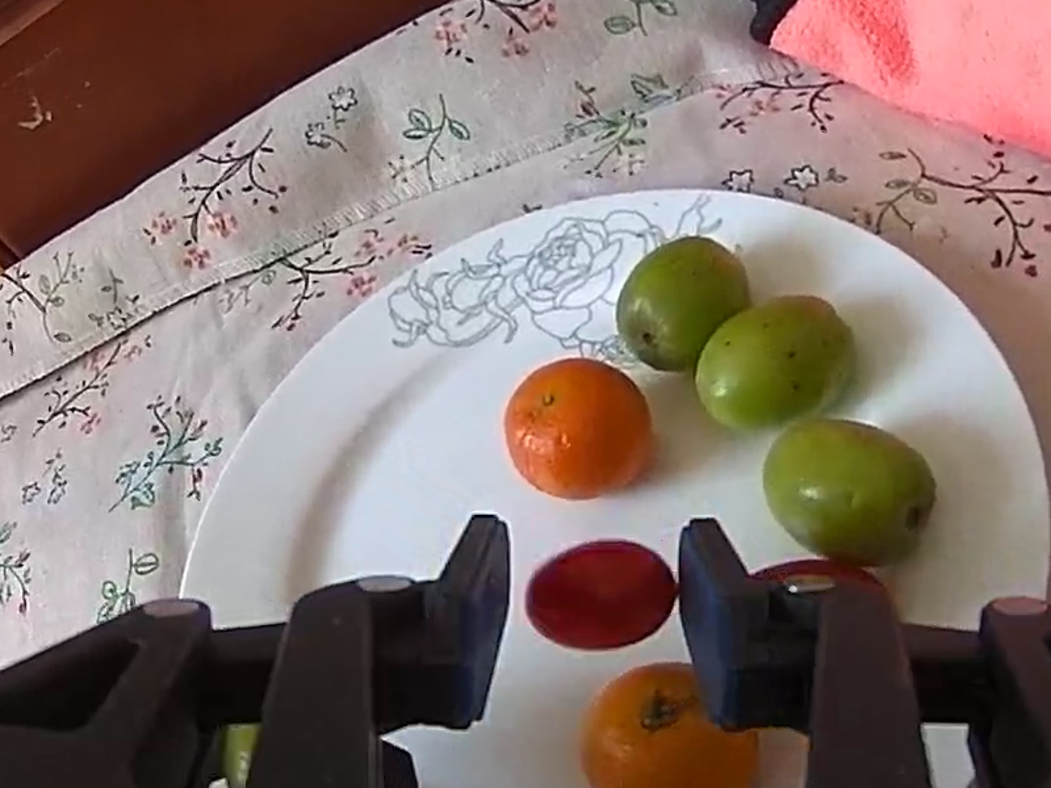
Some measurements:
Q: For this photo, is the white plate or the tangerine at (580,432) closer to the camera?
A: the tangerine
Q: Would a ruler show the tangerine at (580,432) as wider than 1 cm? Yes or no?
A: yes
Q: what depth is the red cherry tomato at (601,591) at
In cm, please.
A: 13.2 cm
